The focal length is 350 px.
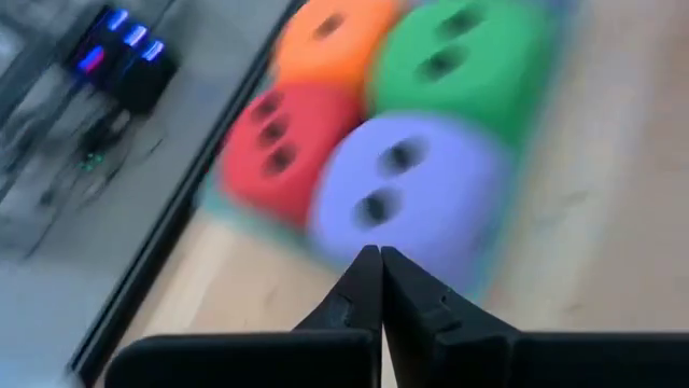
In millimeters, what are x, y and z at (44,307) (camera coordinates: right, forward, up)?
(-1593, 1815, -576)

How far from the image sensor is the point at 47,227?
2108 mm

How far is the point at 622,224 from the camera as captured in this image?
185mm

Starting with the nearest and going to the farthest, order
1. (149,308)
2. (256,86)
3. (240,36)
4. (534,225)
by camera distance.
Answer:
(534,225)
(149,308)
(256,86)
(240,36)

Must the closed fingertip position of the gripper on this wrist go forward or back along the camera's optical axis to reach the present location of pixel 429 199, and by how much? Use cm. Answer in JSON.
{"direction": "forward", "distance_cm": 4.0}

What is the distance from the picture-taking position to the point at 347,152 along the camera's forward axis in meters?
0.175

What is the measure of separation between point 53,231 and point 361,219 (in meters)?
2.607

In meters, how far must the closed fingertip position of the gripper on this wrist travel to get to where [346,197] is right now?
0.060

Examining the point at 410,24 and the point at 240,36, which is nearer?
the point at 410,24

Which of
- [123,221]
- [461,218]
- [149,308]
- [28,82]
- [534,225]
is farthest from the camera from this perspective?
[28,82]

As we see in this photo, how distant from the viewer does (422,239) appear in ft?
0.481

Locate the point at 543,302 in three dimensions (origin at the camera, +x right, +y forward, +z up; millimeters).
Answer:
(106, 187, -56)

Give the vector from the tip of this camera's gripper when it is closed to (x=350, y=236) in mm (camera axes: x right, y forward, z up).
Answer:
(-9, 49, 2)

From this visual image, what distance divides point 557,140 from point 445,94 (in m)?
0.099

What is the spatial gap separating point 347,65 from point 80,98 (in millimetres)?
2976

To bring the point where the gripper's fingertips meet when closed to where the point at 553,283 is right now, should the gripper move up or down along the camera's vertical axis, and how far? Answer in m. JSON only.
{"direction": "down", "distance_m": 0.028}

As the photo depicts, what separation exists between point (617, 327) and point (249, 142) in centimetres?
22.0

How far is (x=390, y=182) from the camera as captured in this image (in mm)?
158

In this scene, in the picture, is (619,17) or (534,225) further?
(619,17)

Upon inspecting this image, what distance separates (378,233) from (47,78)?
3080mm

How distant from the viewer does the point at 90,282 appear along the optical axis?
1747 mm

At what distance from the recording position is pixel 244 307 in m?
0.265

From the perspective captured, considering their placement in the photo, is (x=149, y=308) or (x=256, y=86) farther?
(x=256, y=86)

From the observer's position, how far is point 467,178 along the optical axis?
0.489 feet

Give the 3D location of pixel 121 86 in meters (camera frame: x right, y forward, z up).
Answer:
(-1.496, 2.282, 0.736)

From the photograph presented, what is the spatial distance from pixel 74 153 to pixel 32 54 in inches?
25.52

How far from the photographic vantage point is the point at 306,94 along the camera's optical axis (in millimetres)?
208
